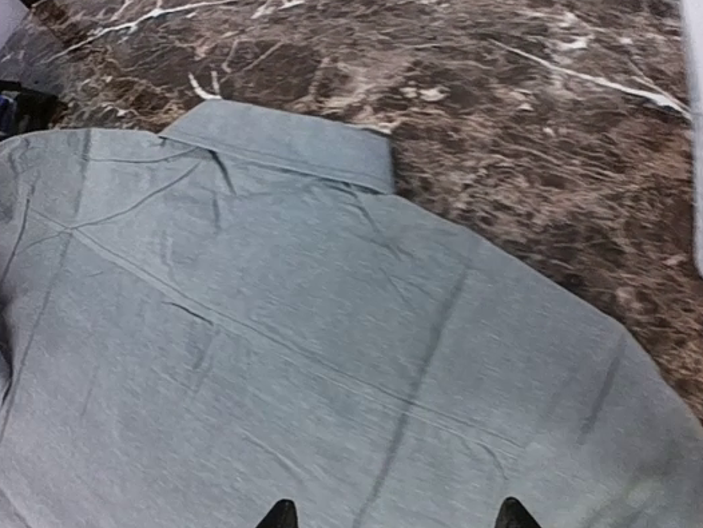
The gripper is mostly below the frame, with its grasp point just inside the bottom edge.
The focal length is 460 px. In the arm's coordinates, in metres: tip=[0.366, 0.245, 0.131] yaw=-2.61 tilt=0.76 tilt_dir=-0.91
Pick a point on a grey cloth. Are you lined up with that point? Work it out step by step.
Grey cloth: pixel (242, 328)
Spot straight below the gripper: (428, 472)
Offset right in the image ≈ -0.099 m
Offset up in the image ≈ 0.072 m
Image right, in the arm's axes = (cos(yaw), sin(yaw)) = (cos(-2.61), sin(-2.61)) = (-0.862, -0.507)
Image up, in the arm's axes = (-sin(yaw), cos(yaw)) = (0.507, -0.862)
Move = offset right × image right + offset up × image up = -0.099 × (-0.862, -0.507) + 0.072 × (0.507, -0.862) = (0.122, -0.012) m
Target = tip + move = (0.366, 0.245) + (0.122, -0.012) = (0.488, 0.233) m
Distance to move = √(0.122² + (-0.012)²) = 0.123 m
Lined up (within 0.02 m)? 0.123 ≥ 0.02, so no
